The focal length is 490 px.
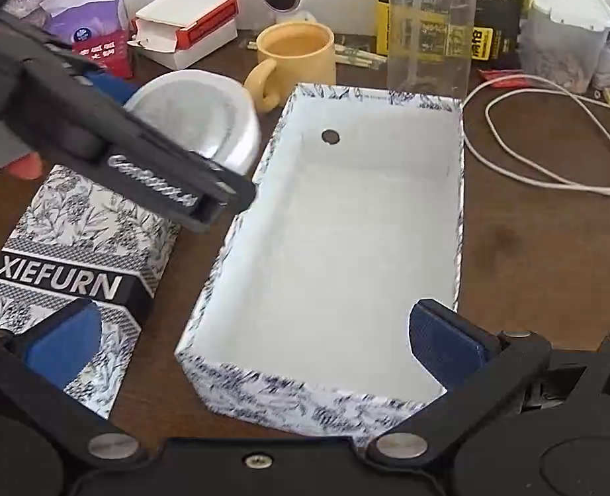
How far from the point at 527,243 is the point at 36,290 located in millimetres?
445

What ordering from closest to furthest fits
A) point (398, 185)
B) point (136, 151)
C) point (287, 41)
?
point (136, 151)
point (398, 185)
point (287, 41)

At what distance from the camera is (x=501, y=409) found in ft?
0.238

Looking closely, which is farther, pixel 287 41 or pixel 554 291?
pixel 287 41

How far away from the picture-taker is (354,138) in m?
0.465

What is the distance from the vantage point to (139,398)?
1.183 feet

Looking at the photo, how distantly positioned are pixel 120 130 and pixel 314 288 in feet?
0.946

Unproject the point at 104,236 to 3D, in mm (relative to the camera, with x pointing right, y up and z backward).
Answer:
(-178, 8, -415)

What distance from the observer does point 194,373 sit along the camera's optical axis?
11.34 inches

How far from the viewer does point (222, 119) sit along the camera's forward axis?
9.07 inches

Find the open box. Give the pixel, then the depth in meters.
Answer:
[349, 251], 0.434 meters

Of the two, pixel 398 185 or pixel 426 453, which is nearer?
pixel 426 453

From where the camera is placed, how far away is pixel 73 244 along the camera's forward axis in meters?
0.412

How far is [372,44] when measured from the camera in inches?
26.25

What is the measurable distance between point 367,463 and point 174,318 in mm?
369

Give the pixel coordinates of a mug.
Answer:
(296, 51)

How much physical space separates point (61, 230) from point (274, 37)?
34.1 centimetres

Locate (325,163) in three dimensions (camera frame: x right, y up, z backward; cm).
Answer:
(2.1, 8.4, -49.1)

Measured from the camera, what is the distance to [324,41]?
56.2 cm
